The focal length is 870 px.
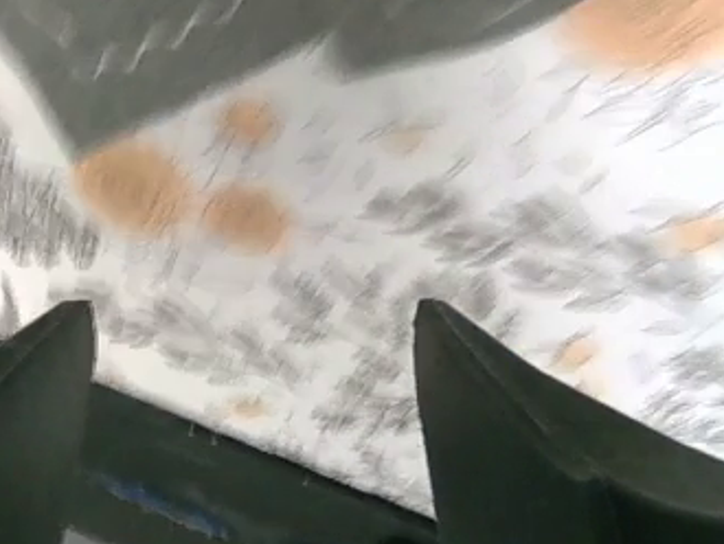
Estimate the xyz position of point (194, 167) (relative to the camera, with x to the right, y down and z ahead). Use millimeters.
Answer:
(-55, -34, 279)

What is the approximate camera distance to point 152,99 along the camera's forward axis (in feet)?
0.867

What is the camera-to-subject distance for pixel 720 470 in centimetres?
8.4

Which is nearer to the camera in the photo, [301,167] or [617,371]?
[301,167]

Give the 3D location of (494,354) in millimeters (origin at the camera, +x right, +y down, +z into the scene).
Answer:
(17, 11, 119)

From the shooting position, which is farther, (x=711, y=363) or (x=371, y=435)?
(x=371, y=435)

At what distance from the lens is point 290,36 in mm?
242

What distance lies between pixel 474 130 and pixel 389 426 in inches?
5.47

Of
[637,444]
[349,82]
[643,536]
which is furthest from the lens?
[349,82]

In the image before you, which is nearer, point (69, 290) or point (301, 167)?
point (301, 167)

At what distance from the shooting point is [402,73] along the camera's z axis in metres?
0.245

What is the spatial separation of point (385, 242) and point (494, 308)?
44 mm

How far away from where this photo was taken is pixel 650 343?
0.966 ft

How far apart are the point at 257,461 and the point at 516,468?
0.299 metres

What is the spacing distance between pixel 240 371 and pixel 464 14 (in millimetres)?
172

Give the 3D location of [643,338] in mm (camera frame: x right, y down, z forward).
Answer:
(90, 21, 293)

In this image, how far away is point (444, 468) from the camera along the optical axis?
12.7cm

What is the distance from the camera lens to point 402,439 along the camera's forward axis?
349 mm

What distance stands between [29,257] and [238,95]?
0.121 m

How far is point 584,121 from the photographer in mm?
246

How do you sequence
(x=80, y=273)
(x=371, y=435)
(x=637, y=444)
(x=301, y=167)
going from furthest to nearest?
(x=371, y=435) > (x=80, y=273) > (x=301, y=167) > (x=637, y=444)

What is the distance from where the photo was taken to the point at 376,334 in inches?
12.39

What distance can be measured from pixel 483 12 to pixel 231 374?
0.179 metres
